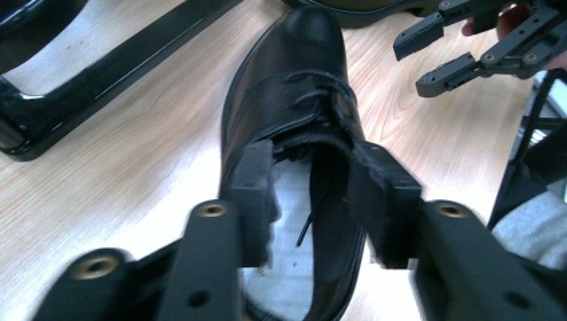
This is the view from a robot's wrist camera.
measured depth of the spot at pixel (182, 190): 22.2 cm
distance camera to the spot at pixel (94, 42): 25.3 cm
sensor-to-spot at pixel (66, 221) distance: 19.7 cm
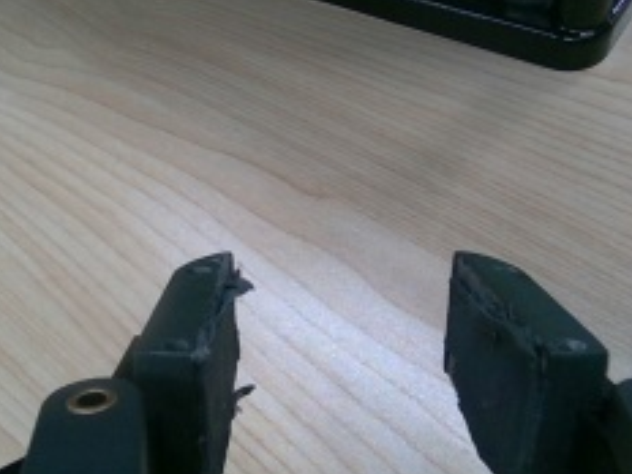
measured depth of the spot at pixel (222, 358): 8.5 cm
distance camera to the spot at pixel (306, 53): 22.9 cm
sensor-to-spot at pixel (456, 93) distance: 20.3 cm
